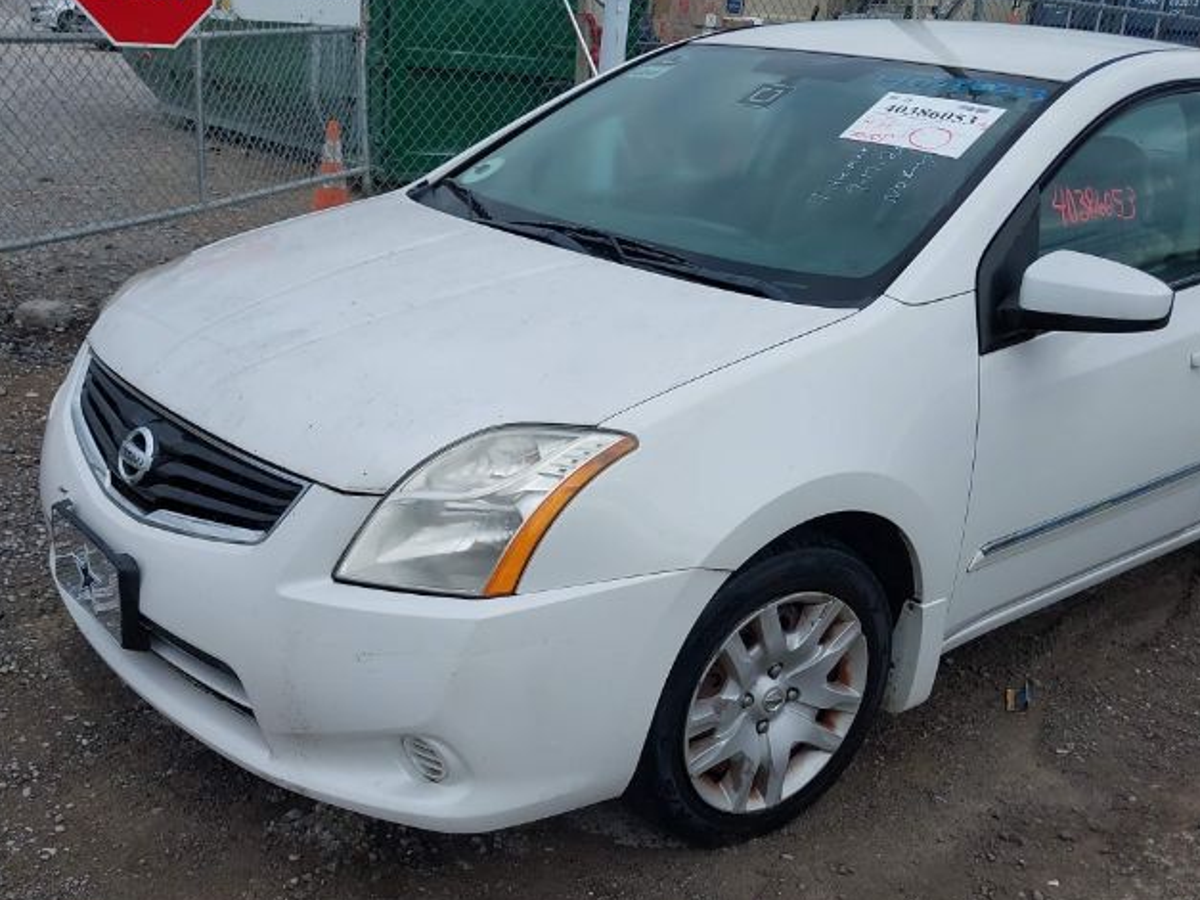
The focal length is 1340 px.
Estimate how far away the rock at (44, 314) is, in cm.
585.5
